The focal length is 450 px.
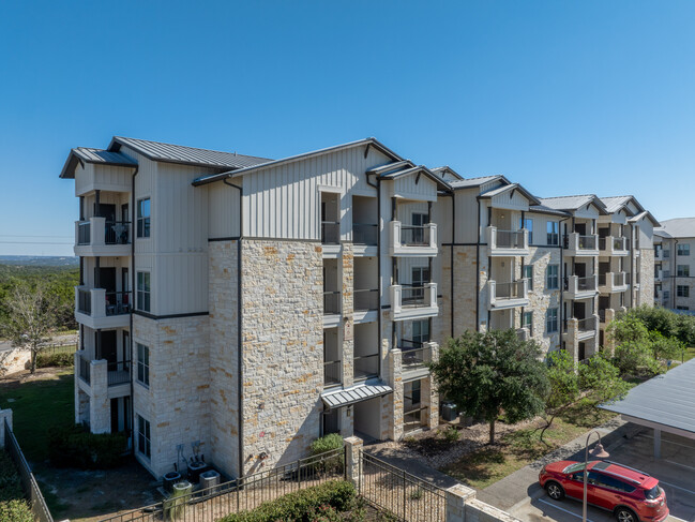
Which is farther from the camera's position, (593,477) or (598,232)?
(598,232)

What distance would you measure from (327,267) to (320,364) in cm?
431

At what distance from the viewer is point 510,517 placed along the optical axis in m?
10.2

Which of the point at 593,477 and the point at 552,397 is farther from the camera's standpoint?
the point at 552,397

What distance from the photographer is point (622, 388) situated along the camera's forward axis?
63.6ft

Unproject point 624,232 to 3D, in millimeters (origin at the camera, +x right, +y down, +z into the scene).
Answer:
(22681, -2368, 36467)

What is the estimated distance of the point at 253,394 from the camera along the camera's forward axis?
621 inches

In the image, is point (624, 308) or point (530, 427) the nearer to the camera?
point (530, 427)

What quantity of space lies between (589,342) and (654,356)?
12.6 ft

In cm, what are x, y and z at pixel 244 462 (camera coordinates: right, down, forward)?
(-359, 702, 1554)

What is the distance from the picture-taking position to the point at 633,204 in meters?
36.5

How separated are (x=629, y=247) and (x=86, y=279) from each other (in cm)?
3861

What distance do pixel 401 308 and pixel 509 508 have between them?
8.67m

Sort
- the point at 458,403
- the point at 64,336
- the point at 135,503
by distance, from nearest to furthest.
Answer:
the point at 135,503
the point at 458,403
the point at 64,336

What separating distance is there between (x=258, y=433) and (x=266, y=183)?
896 cm

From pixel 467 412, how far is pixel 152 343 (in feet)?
40.6

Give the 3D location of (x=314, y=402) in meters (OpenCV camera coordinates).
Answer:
(-1.30, 5.51, 17.36)

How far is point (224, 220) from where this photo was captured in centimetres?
1643

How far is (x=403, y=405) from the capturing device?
795 inches

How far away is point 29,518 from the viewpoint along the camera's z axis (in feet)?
37.1

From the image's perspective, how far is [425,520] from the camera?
42.9 ft

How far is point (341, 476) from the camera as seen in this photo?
16188 mm

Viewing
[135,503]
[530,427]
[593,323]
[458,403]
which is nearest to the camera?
[135,503]
